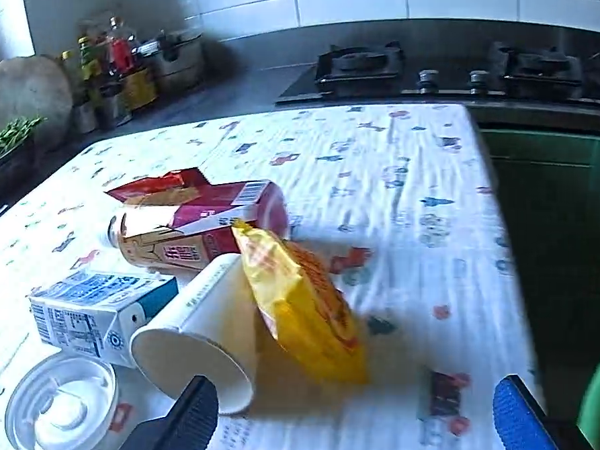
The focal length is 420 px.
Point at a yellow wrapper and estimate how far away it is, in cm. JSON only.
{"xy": [310, 319], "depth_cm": 19.7}
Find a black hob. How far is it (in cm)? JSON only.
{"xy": [511, 73], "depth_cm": 81.2}
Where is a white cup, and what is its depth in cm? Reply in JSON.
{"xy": [205, 331], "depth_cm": 19.3}
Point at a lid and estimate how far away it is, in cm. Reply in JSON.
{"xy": [59, 410], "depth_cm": 22.4}
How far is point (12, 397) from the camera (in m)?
0.206
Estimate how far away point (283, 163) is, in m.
0.493
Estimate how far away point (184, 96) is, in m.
1.007
